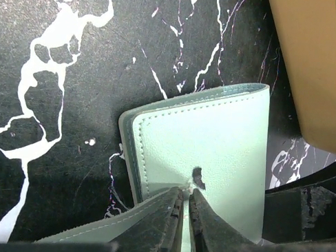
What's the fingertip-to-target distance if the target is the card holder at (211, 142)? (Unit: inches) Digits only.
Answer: 1
